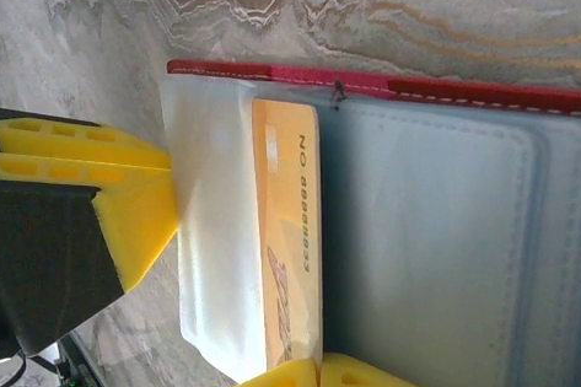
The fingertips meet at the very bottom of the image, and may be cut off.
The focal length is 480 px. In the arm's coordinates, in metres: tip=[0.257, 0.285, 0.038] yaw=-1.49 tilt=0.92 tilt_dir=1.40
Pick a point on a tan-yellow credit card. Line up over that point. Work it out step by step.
Tan-yellow credit card: at (284, 127)
Going straight down, the gripper lands at: (350, 366)
Gap right in the image ≈ -0.012 m
Gap up in the image ≈ 0.049 m
Image right, in the arm's axes = (cos(yaw), sin(yaw)) = (cos(-1.49), sin(-1.49)) = (0.081, -0.997)
Image up, in the arm's axes = (-sin(yaw), cos(yaw)) = (0.997, 0.081)
Move = gap right * image right + gap up * image up = -0.012 * (0.081, -0.997) + 0.049 * (0.997, 0.081) = (0.048, 0.016) m
New position = tip + move = (0.257, 0.285) + (0.048, 0.016) = (0.305, 0.301) m
Length of the move = sqrt(0.048^2 + 0.016^2) = 0.051 m
Lined up to begin with (within 0.02 m)? 0.051 >= 0.02, so no
